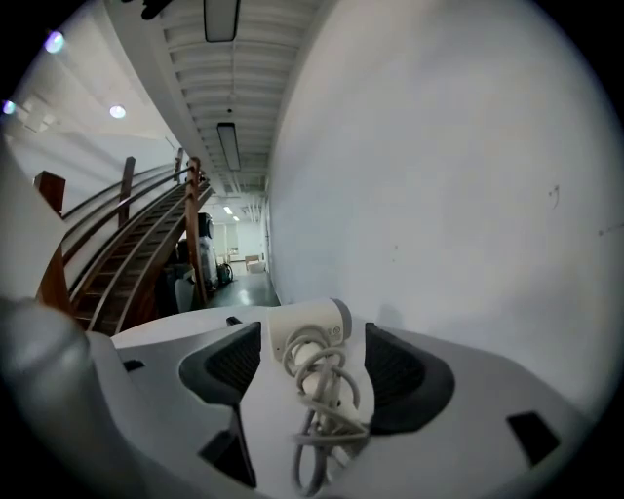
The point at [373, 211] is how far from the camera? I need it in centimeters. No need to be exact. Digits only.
30

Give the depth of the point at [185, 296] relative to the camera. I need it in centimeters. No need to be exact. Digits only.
140

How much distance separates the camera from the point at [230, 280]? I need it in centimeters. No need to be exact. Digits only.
337

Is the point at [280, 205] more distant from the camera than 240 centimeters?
no

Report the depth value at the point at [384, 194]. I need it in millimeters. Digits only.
262

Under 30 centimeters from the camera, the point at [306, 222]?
no

